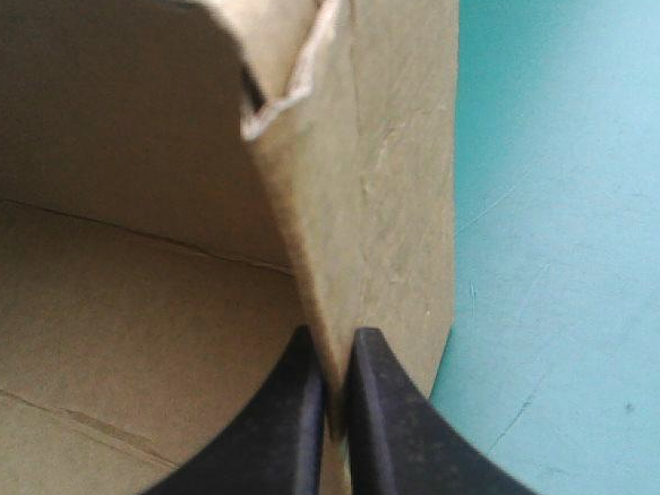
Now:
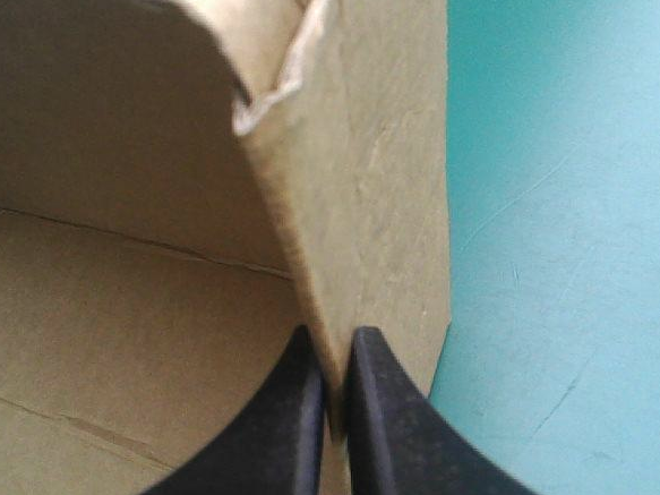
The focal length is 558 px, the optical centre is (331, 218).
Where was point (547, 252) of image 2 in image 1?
[507, 267]
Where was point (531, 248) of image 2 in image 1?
[492, 264]
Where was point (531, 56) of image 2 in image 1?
[497, 75]
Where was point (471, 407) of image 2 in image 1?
hidden
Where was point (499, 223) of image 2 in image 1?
[462, 238]
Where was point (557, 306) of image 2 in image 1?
[515, 321]
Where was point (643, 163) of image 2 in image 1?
[601, 183]
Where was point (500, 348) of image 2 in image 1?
[460, 362]
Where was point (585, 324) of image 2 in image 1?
[542, 339]
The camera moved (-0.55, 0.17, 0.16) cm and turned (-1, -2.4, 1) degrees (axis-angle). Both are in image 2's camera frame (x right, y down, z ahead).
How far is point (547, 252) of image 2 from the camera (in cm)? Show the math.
In image 1: (507, 267)
Lens distortion: small
Corrected for the turn = (507, 267) rotated by (1, 2.4, -1) degrees = (534, 255)
Disparity in x = 534 - 547 = -13 px
Pixels from centre = 534 - 331 = 203 px
Depth = (focal length * move right - pixels from centre * move ahead) / disparity = (558 * (-0.55) - 203 * 0.16) / (-13) = (-306.9 - 32.48) / (-13) = -339.38 / (-13) = 26.1 cm
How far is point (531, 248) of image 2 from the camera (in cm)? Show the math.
In image 1: (492, 264)
Lens distortion: small
Corrected for the turn = (492, 264) rotated by (1, 2.4, -1) degrees = (518, 252)
Disparity in x = 518 - 531 = -13 px
Pixels from centre = 518 - 331 = 187 px
Depth = (focal length * move right - pixels from centre * move ahead) / disparity = (558 * (-0.55) - 187 * 0.16) / (-13) = (-306.9 - 29.92) / (-13) = -336.82 / (-13) = 25.9 cm
